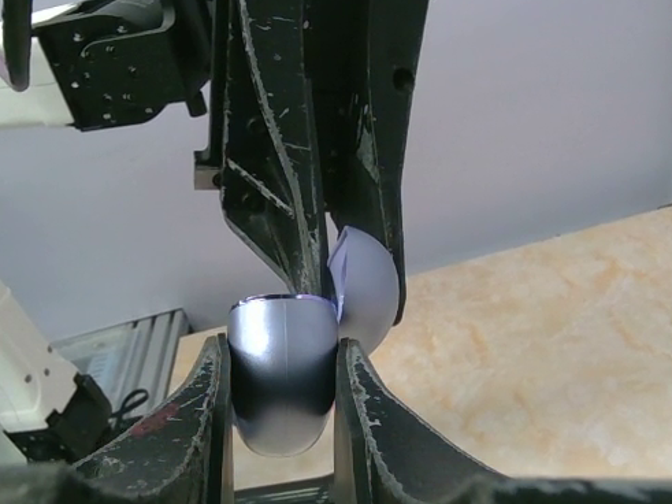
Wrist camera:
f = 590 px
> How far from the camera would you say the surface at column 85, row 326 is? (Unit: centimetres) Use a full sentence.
In this image, the depth of the surface at column 85, row 326 is roughly 87.3 cm.
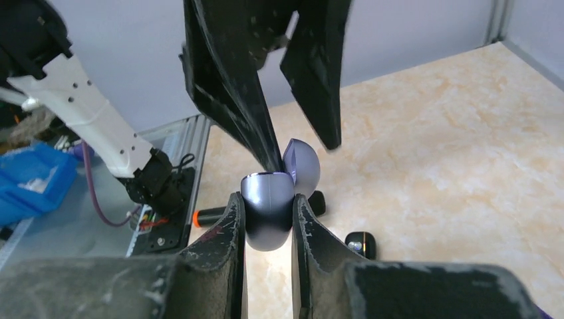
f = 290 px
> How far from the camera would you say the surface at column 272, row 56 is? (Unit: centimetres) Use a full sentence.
In this image, the depth of the surface at column 272, row 56 is roughly 69.6 cm.
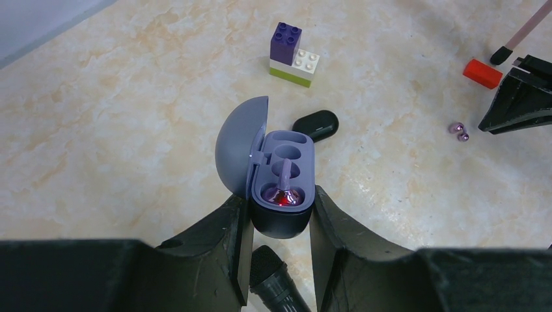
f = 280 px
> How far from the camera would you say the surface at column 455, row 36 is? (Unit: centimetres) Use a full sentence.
In this image, the depth of the surface at column 455, row 36 is roughly 46.3 cm.
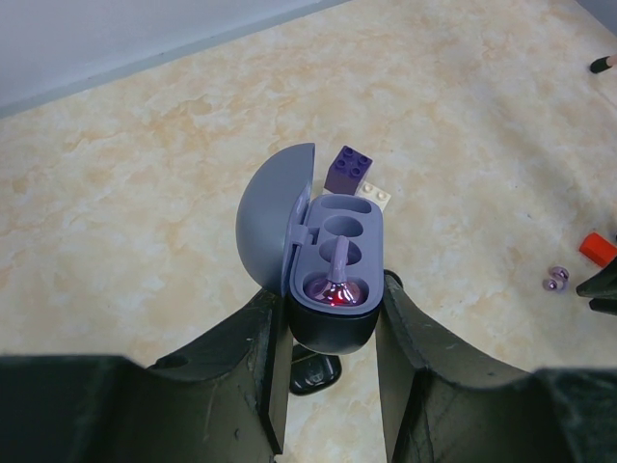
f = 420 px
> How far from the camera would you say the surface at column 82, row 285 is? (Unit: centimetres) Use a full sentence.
In this image, the depth of the surface at column 82, row 285 is roughly 40.2 cm.
